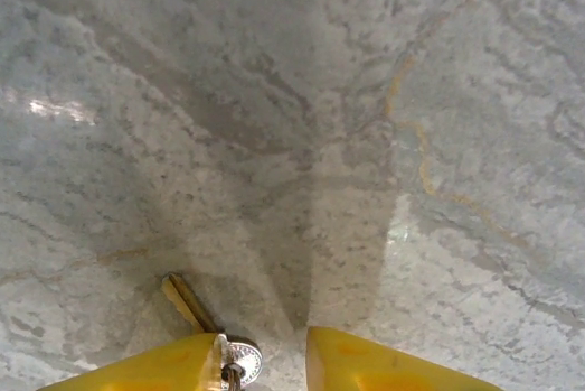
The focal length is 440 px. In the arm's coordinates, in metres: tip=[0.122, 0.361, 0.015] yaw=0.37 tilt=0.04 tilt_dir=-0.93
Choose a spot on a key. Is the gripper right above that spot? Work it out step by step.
Key: pixel (191, 304)
Spot straight below the gripper: (263, 349)
Offset right in the picture ≈ -0.014 m
Offset up in the picture ≈ 0.013 m
Picture right, in the arm's axes = (cos(yaw), sin(yaw)) = (cos(0.37), sin(0.37)) = (0.932, 0.362)
Picture up, in the arm's axes = (-sin(yaw), cos(yaw)) = (-0.362, 0.932)
Move = offset right × picture right + offset up × picture up = -0.014 × (0.932, 0.362) + 0.013 × (-0.362, 0.932) = (-0.018, 0.007) m
New position = tip + move = (0.122, 0.361) + (-0.018, 0.007) = (0.104, 0.368) m
Length of the move = √((-0.018)² + 0.007²) = 0.019 m
Lined up (within 0.02 m)? 0.019 < 0.02, so yes
